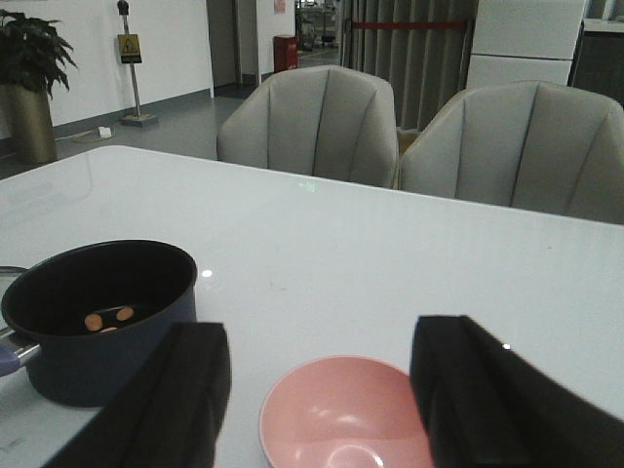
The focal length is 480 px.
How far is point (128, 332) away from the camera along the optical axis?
0.395m

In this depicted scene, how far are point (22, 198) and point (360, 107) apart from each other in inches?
29.19

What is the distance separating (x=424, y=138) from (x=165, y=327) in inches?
31.76

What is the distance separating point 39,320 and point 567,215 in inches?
38.09

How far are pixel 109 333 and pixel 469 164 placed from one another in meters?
0.901

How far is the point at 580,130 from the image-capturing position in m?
0.985

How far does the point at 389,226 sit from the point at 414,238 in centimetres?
5.1

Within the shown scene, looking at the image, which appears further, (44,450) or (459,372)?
(44,450)

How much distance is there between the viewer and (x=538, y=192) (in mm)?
1046

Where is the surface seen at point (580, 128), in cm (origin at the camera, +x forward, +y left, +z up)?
(98.5, -54.1, 19.6)

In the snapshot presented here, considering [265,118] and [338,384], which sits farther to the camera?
[265,118]

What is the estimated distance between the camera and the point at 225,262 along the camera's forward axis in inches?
26.04

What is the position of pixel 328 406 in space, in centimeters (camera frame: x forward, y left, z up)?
(40.1, -1.0, -15.2)

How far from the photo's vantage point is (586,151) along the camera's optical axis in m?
0.976

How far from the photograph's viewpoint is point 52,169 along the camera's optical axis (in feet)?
3.287

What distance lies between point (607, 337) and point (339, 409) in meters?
0.319

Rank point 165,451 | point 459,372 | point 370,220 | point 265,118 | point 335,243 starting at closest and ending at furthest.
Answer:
1. point 165,451
2. point 459,372
3. point 335,243
4. point 370,220
5. point 265,118

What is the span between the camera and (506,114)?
106.8 cm

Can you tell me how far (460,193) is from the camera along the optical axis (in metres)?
1.110

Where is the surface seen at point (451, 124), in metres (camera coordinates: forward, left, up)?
(1.081, -0.307, 0.225)

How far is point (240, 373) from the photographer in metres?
0.466

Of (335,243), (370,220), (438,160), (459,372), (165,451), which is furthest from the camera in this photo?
(438,160)

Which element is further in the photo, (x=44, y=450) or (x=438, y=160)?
(x=438, y=160)
